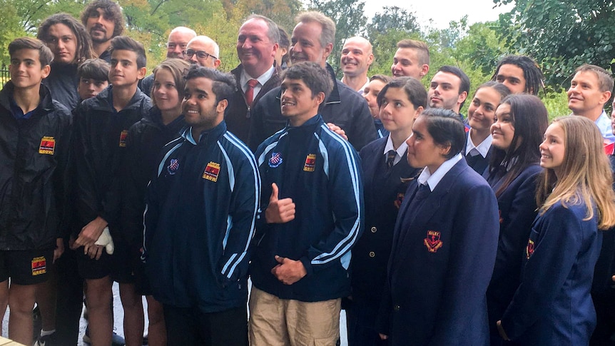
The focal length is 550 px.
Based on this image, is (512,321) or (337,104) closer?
(512,321)

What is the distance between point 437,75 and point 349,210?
1693mm

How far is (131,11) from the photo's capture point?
26.2 metres

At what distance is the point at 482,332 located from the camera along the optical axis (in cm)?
251

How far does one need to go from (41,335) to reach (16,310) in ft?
1.90

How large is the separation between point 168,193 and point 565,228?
2056 millimetres

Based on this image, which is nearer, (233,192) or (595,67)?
(233,192)

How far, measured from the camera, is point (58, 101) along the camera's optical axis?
12.9ft

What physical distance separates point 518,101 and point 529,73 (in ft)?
3.86

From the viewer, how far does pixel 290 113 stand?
3146 mm

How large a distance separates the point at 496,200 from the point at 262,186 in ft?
4.33

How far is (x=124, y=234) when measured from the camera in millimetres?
3523

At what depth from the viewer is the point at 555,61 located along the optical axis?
758 cm

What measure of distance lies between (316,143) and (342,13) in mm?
27303

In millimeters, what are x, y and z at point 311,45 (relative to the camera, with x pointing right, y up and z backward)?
(29, 937, -4047)

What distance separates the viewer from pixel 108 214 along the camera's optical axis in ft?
11.6

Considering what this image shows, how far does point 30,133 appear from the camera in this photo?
3516 millimetres

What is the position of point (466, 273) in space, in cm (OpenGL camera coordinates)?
(70, -44, -242)

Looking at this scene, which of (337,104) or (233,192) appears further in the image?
(337,104)

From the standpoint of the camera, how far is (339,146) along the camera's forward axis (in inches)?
121

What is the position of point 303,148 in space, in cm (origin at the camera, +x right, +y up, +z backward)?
(-2, 14, -312)
